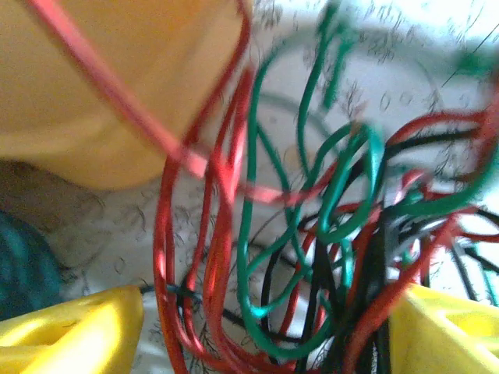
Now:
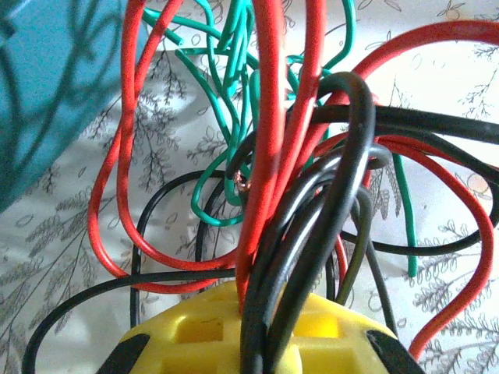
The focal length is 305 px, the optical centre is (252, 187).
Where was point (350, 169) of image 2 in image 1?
moved
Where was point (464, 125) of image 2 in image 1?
moved
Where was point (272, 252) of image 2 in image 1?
moved
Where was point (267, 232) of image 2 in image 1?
moved
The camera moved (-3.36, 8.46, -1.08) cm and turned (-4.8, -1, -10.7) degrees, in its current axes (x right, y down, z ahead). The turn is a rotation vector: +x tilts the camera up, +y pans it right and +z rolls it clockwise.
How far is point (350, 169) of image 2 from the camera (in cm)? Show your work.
In image 1: it moved, so can't triangulate
Depth ≈ 4.6 cm
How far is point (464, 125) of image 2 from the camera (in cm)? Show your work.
In image 1: it moved, so can't triangulate
Depth ≈ 5.2 cm
